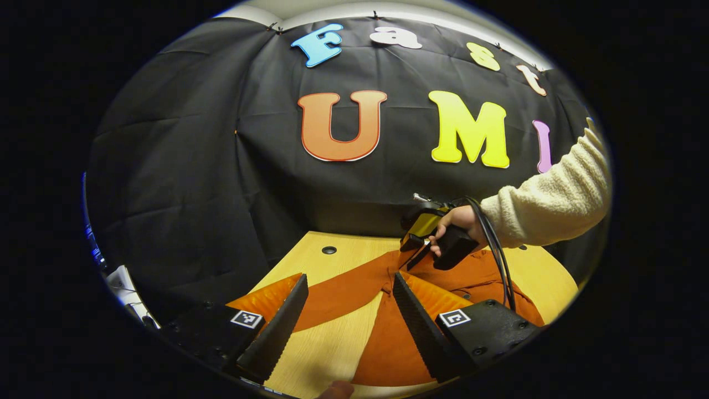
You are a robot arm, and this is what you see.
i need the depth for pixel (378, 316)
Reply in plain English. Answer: In this image, the depth of pixel (378, 316) is roughly 0.280m.
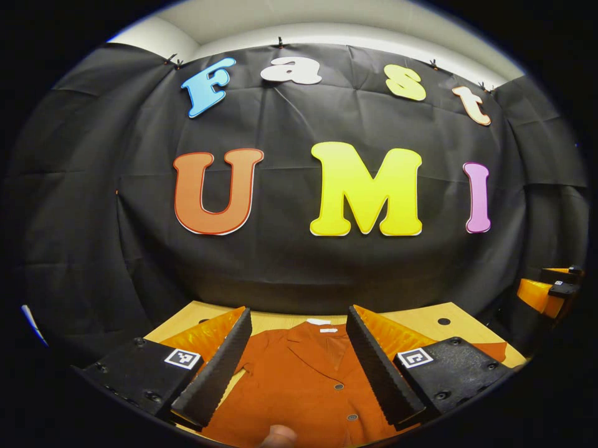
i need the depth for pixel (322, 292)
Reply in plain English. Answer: In this image, the depth of pixel (322, 292) is roughly 0.546m.
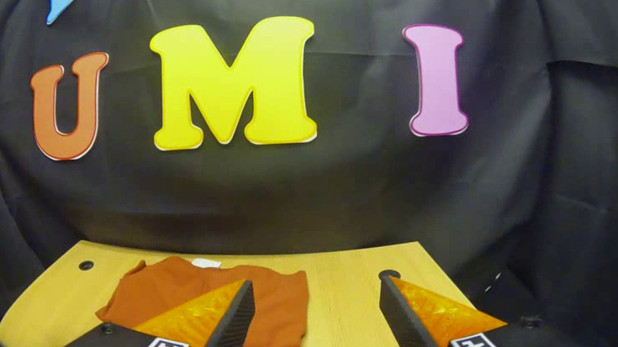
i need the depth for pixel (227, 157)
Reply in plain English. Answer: In this image, the depth of pixel (227, 157) is roughly 0.564m.
